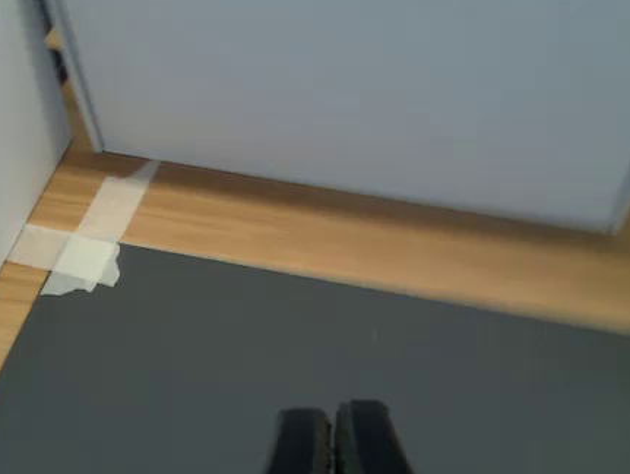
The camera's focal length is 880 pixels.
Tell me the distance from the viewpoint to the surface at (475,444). In this image, the depth of the surface at (475,444) is roughly 458 mm.
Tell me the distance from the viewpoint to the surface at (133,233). In this image, the depth of the surface at (133,233) is roughly 544 mm.
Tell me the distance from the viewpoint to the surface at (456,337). In this image, the depth of the surface at (456,337) is roughly 496 mm.
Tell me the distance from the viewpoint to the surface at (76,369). In this image, the depth of the surface at (76,369) is roughly 489 mm.
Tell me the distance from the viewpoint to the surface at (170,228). In this image, the depth of the surface at (170,228) is roughly 546 mm.
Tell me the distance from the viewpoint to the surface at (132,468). In this image, the depth of the surface at (132,468) is roughly 455 mm.
